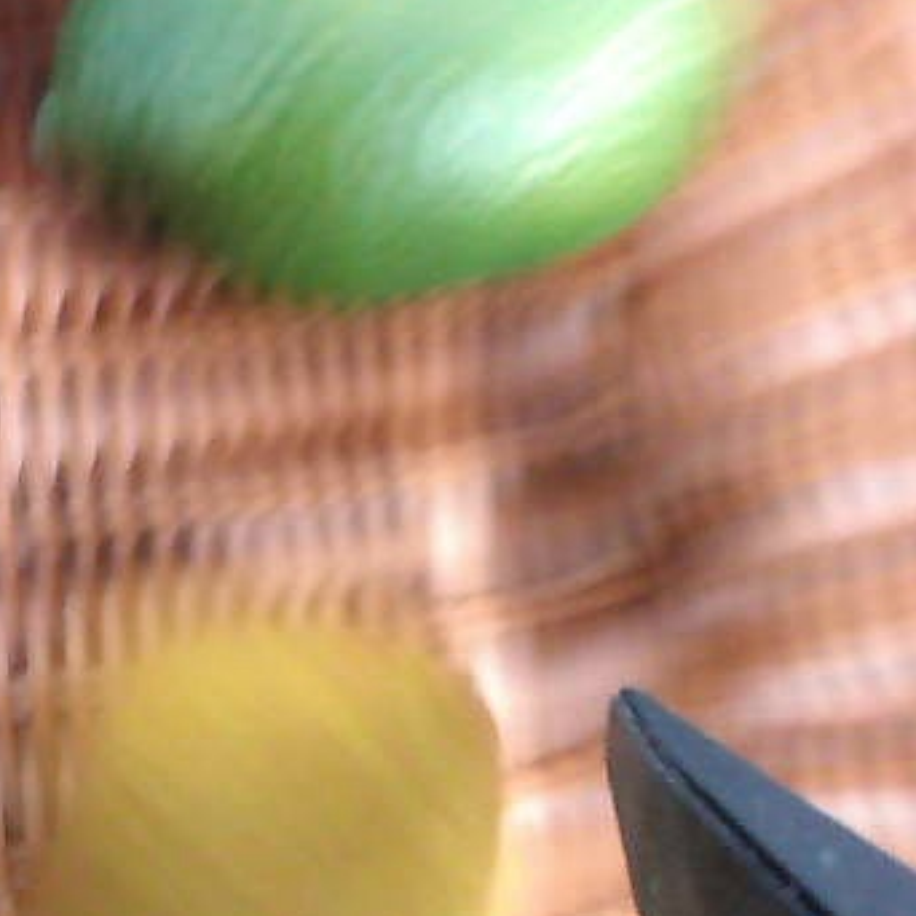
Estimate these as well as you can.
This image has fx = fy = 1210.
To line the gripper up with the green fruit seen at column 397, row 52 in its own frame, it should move 0.010m right and 0.064m up.
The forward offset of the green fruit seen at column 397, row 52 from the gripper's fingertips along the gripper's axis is 0.028m.
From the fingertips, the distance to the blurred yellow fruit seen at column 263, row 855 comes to 0.013m.
